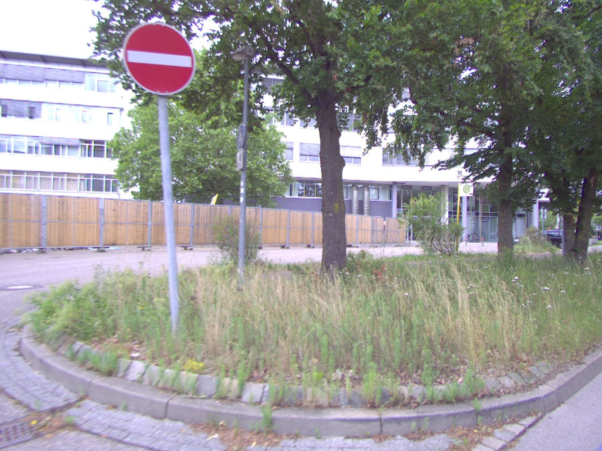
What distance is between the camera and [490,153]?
432 inches

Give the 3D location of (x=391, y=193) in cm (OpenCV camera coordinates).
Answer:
(1040, -354, 4532)

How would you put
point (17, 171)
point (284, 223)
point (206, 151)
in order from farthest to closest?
point (17, 171) > point (206, 151) > point (284, 223)

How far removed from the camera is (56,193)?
42029 millimetres

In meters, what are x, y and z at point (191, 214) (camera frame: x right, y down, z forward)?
(-5.28, -0.53, 19.36)

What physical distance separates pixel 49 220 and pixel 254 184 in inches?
665

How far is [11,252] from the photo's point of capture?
15530mm

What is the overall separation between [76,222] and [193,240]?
502 centimetres

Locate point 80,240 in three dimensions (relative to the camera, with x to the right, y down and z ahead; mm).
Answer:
(-8894, 572, 16306)

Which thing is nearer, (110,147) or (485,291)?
(485,291)

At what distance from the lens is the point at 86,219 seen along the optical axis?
16468 mm

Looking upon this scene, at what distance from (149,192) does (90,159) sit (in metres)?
17.3

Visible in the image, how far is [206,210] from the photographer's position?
1983cm

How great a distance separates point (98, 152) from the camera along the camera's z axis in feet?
159

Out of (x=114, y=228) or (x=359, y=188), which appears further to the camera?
(x=359, y=188)

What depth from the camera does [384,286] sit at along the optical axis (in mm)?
6602

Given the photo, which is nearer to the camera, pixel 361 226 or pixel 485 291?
pixel 485 291

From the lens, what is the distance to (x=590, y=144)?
9.31 m

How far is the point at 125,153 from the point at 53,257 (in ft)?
48.8

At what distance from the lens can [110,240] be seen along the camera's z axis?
56.1ft

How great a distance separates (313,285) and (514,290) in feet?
10.7

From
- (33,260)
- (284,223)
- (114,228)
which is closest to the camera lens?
(33,260)

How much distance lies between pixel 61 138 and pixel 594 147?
46.0m
